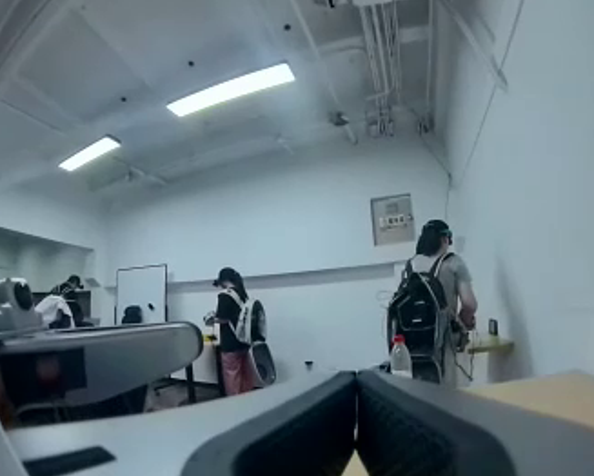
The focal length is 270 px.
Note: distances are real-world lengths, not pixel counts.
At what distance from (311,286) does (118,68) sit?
335.8 centimetres

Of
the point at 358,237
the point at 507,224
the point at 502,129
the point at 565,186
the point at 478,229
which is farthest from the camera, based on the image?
the point at 358,237

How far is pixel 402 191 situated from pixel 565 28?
8.532 feet

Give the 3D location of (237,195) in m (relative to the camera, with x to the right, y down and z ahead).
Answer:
(-0.855, -0.596, 3.911)

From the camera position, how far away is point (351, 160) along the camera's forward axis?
3352 mm

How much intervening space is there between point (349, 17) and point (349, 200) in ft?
6.509

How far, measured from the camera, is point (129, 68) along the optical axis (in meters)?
2.616

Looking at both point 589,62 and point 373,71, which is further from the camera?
point 373,71

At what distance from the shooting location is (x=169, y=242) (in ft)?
13.961

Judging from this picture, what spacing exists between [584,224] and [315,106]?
3.092 metres

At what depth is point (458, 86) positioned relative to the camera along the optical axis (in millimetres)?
1855

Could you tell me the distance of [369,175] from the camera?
127.20 inches

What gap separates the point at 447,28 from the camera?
167.2 cm

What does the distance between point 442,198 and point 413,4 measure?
2.043m

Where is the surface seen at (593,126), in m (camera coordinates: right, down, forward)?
(0.875, -0.346, 0.495)

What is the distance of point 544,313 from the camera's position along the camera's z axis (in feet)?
3.114

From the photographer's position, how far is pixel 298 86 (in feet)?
9.463

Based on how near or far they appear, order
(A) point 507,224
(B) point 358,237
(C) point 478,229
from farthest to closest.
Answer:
(B) point 358,237
(C) point 478,229
(A) point 507,224

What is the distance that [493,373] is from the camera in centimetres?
178.0

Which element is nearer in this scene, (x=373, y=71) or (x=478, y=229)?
(x=478, y=229)

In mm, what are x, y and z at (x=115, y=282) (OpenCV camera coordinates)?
(-3273, 789, 4662)

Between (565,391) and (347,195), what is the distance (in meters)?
2.955

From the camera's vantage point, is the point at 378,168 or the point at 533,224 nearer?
the point at 533,224
